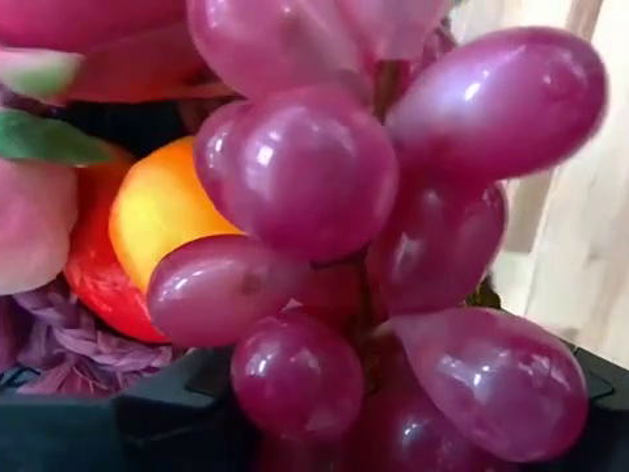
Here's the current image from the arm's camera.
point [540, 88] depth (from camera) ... 5.8 cm.
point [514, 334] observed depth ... 6.4 cm.
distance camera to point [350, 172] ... 6.2 cm.
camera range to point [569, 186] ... 25.1 cm.
